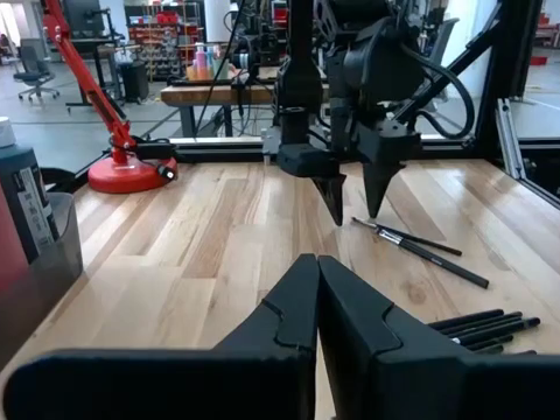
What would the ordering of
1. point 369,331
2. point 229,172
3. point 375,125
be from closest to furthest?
point 369,331 < point 375,125 < point 229,172

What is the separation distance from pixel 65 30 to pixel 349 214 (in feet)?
1.854

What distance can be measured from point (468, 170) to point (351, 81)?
0.384 m

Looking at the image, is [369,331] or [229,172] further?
[229,172]

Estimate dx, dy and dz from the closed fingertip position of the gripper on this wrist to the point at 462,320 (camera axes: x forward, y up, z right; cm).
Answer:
(21.3, -7.5, 14.7)

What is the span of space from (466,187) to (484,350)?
370mm

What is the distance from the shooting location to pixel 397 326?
0.065 meters

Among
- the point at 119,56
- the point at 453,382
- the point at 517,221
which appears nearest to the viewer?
the point at 453,382

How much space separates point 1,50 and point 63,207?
5837 millimetres

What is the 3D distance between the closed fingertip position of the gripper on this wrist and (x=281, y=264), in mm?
310

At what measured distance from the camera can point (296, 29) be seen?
626 millimetres

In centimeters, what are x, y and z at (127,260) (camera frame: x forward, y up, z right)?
(43.1, -5.8, -17.4)

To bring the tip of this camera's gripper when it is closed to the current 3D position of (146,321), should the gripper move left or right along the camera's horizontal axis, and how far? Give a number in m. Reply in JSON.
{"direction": "left", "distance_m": 0.131}

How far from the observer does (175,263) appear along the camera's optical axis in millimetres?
424

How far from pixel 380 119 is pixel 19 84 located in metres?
5.948

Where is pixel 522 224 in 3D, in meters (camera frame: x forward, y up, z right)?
(0.486, -0.019, 0.314)

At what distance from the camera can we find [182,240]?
46.7 centimetres

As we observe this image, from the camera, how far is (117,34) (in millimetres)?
4836

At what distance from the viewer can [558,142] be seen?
2.511 ft

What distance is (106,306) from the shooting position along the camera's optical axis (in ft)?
1.178

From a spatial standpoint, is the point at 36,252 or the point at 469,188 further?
the point at 469,188

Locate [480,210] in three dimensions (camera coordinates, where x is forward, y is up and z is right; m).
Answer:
(0.528, -0.001, 0.281)

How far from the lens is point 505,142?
0.680 meters

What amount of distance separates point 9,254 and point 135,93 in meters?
5.756

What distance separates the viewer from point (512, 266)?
0.402 meters

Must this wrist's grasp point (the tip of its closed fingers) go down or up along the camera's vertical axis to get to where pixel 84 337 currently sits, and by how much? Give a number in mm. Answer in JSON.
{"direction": "down", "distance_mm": 89}

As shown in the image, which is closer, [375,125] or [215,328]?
[215,328]
